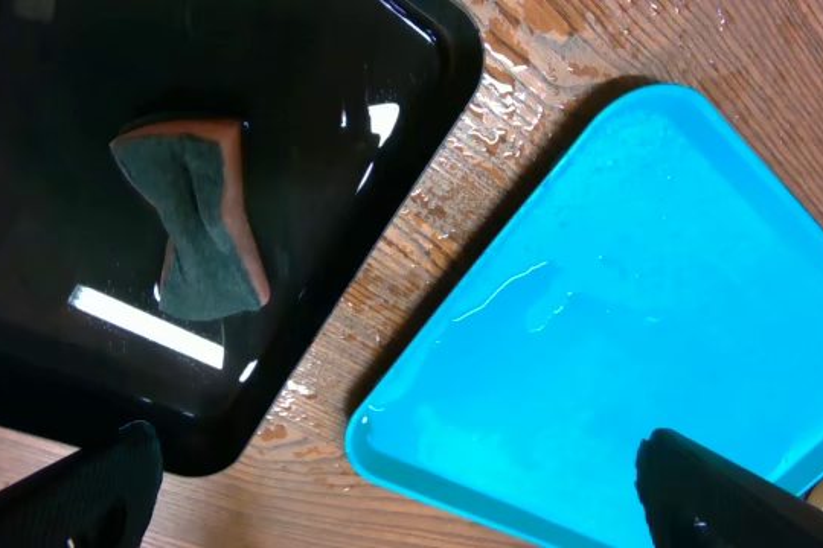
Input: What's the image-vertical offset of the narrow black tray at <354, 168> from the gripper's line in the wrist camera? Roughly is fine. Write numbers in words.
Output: Up by one centimetre
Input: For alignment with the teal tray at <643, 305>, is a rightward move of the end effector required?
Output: Yes
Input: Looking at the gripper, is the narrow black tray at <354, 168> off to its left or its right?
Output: Left
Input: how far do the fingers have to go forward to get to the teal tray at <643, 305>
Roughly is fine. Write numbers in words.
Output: Twenty-one centimetres
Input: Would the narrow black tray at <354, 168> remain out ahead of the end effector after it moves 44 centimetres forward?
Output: No
